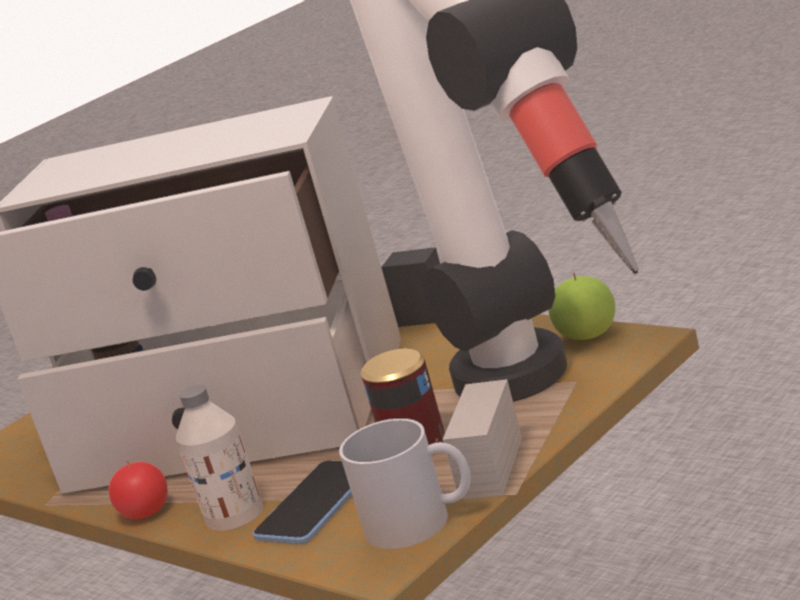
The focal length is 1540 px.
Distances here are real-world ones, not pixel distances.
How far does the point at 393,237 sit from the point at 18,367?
3.507 ft

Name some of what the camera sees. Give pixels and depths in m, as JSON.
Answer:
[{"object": "bottle", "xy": [216, 462], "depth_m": 1.674}, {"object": "phone", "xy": [307, 506], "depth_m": 1.690}]

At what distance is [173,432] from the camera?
1826mm

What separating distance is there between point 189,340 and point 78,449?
0.217m

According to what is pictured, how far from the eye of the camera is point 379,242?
13.977 feet

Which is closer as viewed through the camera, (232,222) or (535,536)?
(232,222)

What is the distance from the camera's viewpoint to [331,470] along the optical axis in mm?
1753

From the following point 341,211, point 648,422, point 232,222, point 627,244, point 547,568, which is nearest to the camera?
point 627,244

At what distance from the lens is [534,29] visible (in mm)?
1559

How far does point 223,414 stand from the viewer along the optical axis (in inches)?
66.43

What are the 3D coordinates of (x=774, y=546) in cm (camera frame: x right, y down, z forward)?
(59.8, 39.4, 246.3)

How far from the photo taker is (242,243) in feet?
5.721

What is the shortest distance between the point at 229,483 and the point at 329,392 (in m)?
0.168

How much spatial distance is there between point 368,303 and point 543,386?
256 mm

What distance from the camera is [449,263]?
70.72 inches

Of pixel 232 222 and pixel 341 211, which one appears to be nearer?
pixel 232 222

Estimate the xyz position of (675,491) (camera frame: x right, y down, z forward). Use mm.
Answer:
(480, 334, 2689)

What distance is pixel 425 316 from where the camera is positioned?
82.17 inches
